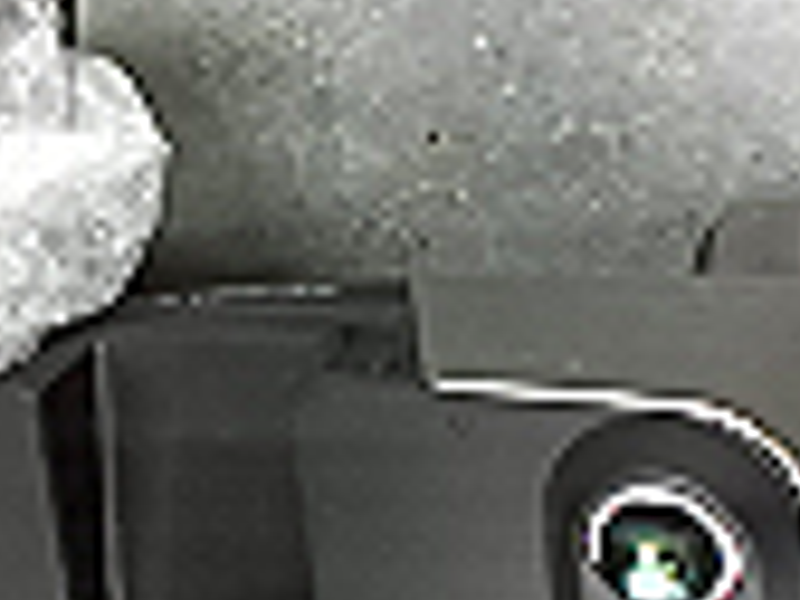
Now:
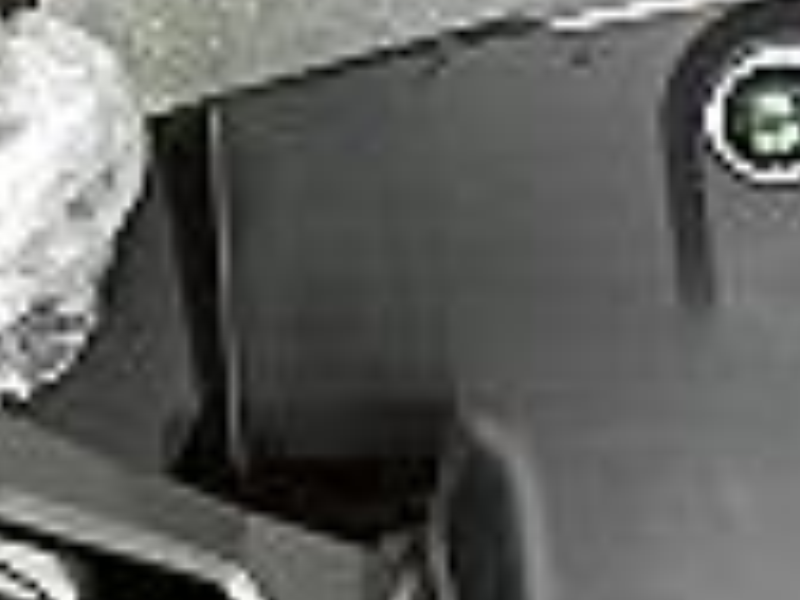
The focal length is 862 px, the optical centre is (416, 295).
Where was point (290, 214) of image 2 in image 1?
[176, 468]
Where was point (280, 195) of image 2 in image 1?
[166, 446]
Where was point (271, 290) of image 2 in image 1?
[157, 543]
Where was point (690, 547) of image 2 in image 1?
out of view
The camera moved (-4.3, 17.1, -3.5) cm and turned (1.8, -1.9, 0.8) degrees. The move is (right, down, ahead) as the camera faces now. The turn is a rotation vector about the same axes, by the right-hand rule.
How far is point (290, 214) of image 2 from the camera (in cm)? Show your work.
In image 1: (176, 468)
Lens distortion: small
Corrected for the turn = (176, 468) rotated by (-1.8, 1.9, -0.8) degrees = (208, 498)
Parallax in y = 498 − 214 = 284 px
Pixels from centre = 498 − 295 = 203 px
Depth = (focal length × move down − pixels from centre × move ahead) ÷ parallax = (862 × 17.1 − 203 × (-3.5)) ÷ 284 = (14740.2 − (-710.5)) ÷ 284 = 15450.7 ÷ 284 = 54.4 cm
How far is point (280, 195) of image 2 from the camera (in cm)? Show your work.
In image 1: (166, 446)
Lens distortion: small
Corrected for the turn = (166, 446) rotated by (-1.8, 1.9, -0.8) degrees = (198, 476)
Parallax in y = 476 − 195 = 281 px
Pixels from centre = 476 − 295 = 181 px
Depth = (focal length × move down − pixels from centre × move ahead) ÷ parallax = (862 × 17.1 − 181 × (-3.5)) ÷ 281 = (14740.2 − (-633.5)) ÷ 281 = 15373.7 ÷ 281 = 54.7 cm
